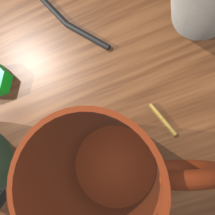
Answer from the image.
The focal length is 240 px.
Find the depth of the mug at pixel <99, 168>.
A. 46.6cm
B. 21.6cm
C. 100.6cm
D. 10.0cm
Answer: B. 21.6cm
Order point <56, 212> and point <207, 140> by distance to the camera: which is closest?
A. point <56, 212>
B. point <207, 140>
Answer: A. point <56, 212>
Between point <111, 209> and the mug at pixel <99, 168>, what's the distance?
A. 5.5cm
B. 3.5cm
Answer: B. 3.5cm
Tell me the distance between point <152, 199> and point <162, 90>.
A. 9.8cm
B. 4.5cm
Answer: A. 9.8cm
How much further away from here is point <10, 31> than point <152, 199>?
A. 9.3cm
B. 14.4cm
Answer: A. 9.3cm
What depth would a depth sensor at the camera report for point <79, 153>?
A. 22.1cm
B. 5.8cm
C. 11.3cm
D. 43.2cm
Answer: A. 22.1cm
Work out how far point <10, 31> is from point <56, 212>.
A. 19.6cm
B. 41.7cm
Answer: A. 19.6cm
